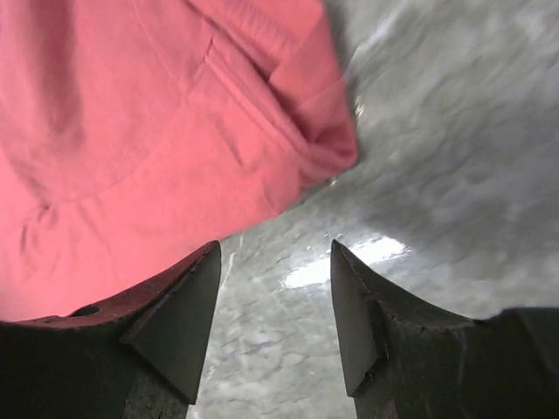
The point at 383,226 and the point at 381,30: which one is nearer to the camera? point at 381,30
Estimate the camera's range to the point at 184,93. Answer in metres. 0.189
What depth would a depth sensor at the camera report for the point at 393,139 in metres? 0.145
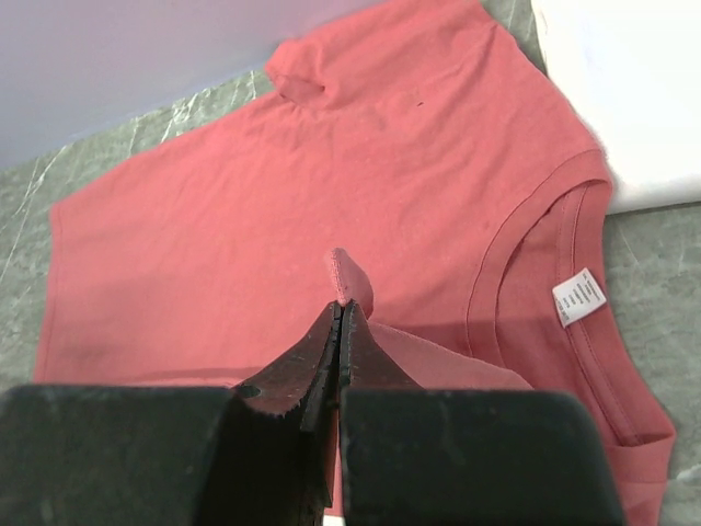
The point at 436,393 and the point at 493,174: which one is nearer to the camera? point at 436,393
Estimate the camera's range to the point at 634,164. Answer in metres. 0.270
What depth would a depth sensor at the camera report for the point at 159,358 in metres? 0.447
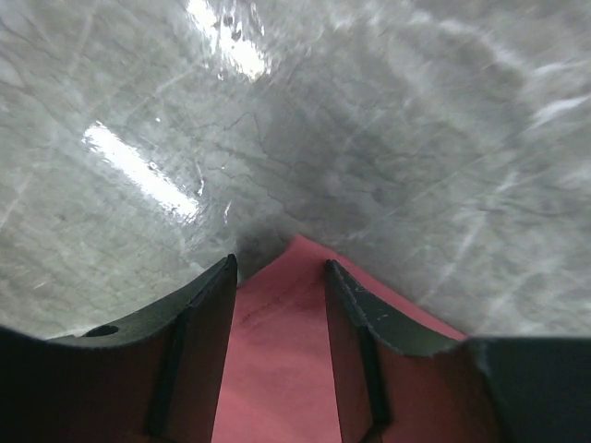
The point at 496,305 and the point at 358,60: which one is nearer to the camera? point at 358,60
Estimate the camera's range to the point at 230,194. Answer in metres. 0.149
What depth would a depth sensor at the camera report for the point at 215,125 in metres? 0.140
